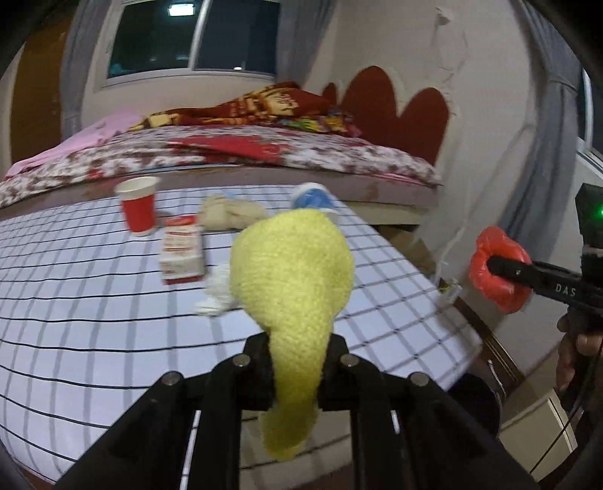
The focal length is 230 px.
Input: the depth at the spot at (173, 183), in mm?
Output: 502 mm or so.
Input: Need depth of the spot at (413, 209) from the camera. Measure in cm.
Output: That's 94.5 cm.
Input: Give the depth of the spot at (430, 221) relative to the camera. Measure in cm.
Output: Roughly 103.8 cm.
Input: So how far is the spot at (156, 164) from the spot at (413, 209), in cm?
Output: About 100.8 cm apart.
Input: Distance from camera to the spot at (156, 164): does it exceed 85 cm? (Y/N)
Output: N
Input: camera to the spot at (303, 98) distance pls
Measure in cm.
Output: About 122.1 cm.
